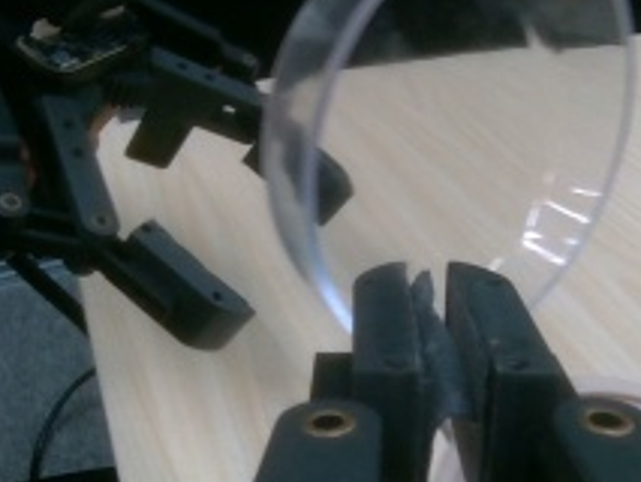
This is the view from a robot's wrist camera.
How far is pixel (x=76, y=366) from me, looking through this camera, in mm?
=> Roughly 1016 mm
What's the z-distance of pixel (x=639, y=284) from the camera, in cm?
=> Roughly 31.2 cm
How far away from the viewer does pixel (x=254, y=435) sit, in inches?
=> Roughly 9.6 in
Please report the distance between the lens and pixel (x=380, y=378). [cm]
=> Roughly 7.5 cm
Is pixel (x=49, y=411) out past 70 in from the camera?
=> No
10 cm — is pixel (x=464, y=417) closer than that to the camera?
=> Yes
